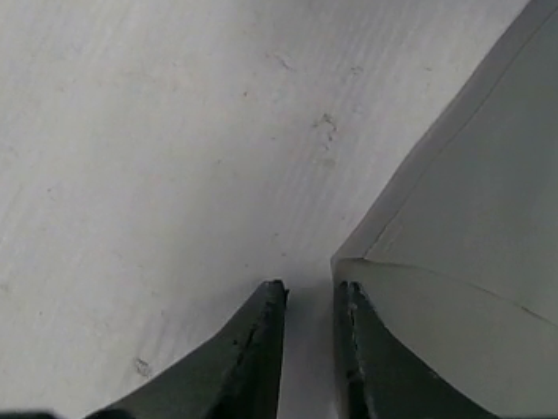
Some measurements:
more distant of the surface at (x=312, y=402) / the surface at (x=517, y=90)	The surface at (x=517, y=90).
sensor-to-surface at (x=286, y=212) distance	15 cm.
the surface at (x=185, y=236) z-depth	15 cm.
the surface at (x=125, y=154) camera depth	15 cm.
